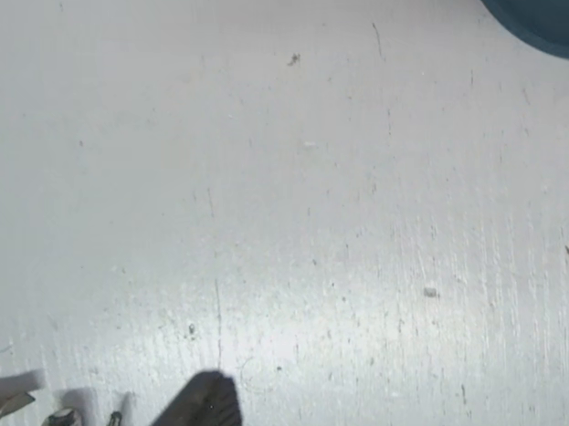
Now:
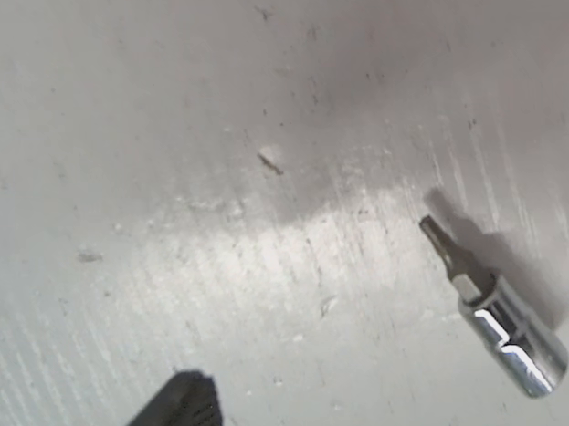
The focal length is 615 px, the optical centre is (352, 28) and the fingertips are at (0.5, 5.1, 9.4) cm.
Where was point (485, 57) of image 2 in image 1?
out of view
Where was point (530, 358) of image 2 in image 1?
out of view
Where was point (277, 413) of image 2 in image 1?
out of view
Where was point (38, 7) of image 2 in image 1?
[455, 128]
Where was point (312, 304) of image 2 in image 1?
out of view
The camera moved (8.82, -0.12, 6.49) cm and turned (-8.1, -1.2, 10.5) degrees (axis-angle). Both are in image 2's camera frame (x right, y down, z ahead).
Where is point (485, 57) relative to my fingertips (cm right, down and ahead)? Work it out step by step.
In image 1: out of view, so can't triangulate
Depth by eye ~ 10.8 cm
Right of the camera = (x - centre x) * depth / focal length = (485 - 352) * 10.8 / 615 = 2.3 cm
Down from the camera = (y - centre y) * depth / focal length = (57 - 28) * 10.8 / 615 = 0.5 cm
From the fingertips = (right, down, depth) - fingertips = (2.3, 0.5, 10.8) - (0.5, 5.1, 9.4) = (1.8, -4.6, 1.4) cm
Would closing now pinch that exact spot? no
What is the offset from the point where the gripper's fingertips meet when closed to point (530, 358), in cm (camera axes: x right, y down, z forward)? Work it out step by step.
In image 1: out of view, so can't triangulate
Depth by eye ~ 11.5 cm
Right of the camera ~ 3.3 cm
Down from the camera ~ 5.8 cm
From the fingertips = (right, down, depth) - fingertips = (3.3, 5.8, 11.5) - (0.5, 5.1, 9.4) = (2.8, 0.7, 2.1) cm
Would closing now pinch that exact spot? no
